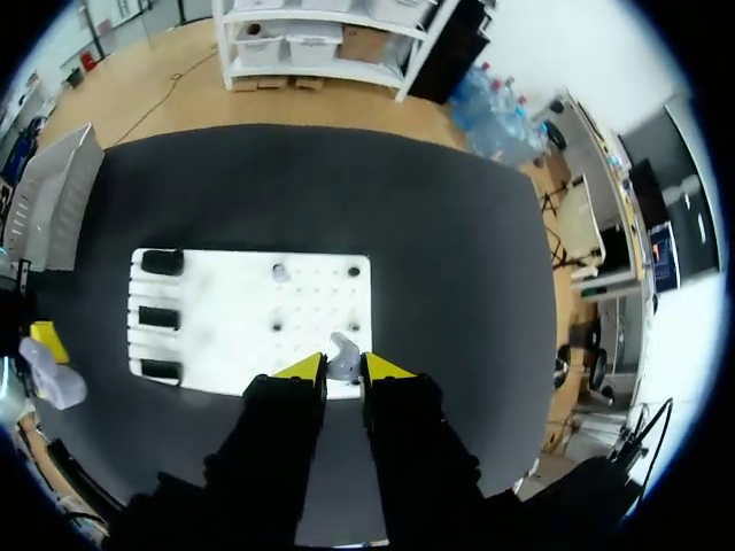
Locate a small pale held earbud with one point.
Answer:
(341, 359)

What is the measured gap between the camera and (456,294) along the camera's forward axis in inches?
11.75

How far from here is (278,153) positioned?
28.4 cm

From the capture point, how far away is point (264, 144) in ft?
0.928

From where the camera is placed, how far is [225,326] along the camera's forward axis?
226 millimetres

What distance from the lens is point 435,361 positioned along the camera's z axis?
0.903 ft

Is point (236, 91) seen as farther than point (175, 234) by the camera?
Yes

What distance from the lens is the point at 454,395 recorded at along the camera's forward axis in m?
0.272

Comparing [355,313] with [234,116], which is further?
[234,116]

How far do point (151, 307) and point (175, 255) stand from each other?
0.251 feet

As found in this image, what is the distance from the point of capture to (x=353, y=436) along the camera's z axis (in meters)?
0.238

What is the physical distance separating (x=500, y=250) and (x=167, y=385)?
49.9cm

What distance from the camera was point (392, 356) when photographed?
0.266 metres

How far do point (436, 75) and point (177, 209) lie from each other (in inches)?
67.23

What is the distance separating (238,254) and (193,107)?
1578mm

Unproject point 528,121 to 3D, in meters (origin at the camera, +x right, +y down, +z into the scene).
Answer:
(1.179, -0.982, 1.074)

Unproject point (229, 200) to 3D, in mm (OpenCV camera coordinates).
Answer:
(-149, -82, 260)

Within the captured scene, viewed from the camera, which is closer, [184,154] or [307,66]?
[184,154]
